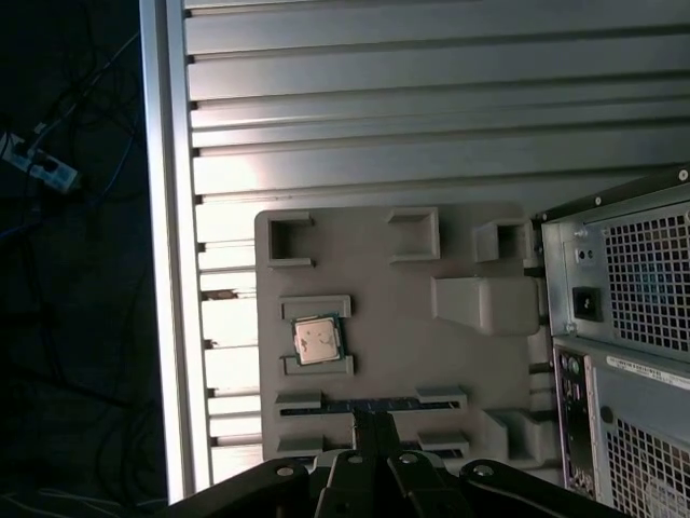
- So how far away from us is the point at (472, 42) in this picture (mm)? Return JSON.
- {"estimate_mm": 360}
- Based on this photo, what's the distance between the point at (628, 205) and the point at (50, 383) (mm)? Return JSON.
- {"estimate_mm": 1298}
- Which sits in front relative to the camera, the point at (521, 251) or the point at (66, 332)? Return JSON.
- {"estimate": "point at (521, 251)"}
